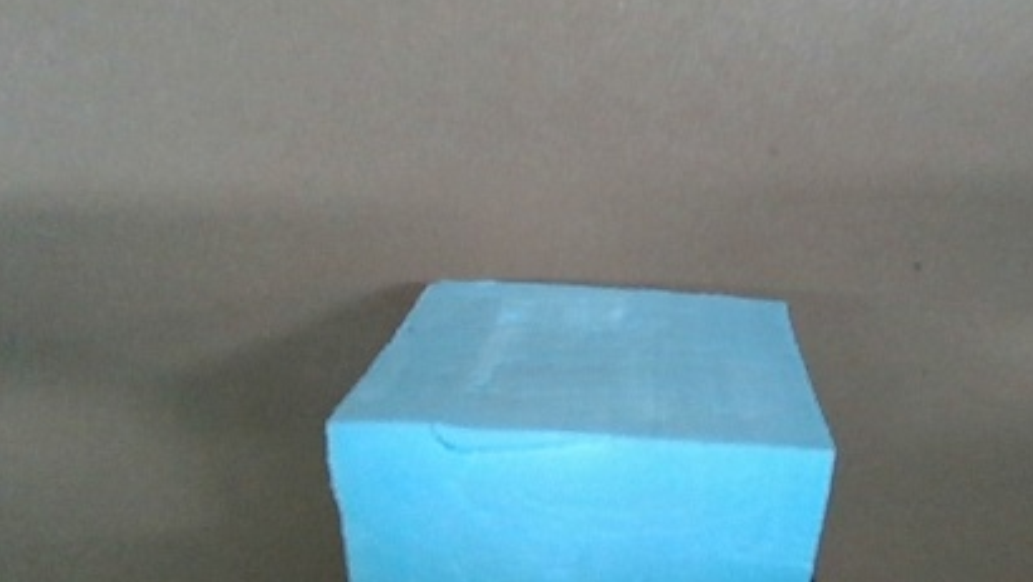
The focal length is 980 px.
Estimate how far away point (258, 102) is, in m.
0.175
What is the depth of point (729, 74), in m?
0.190
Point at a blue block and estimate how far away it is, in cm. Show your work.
Location: (583, 474)
Edge pixels: (345, 547), (811, 568)
Size in pixels = √((811 − 345)² + (568 − 547)²) = 466 px
Actual size ≈ 5.7 cm
Distance from the camera = focal length × actual size ÷ size in pixels = 980 × 5.7 ÷ 466 = 12.0 cm
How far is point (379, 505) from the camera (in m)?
0.115
